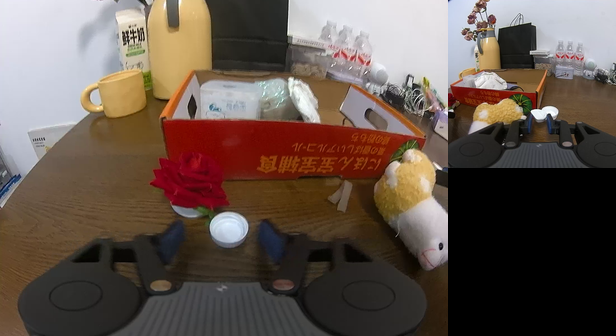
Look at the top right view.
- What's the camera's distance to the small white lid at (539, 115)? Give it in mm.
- 138 millimetres
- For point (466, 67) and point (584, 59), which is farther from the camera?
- Point (466, 67)
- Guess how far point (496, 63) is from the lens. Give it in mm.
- 535 millimetres
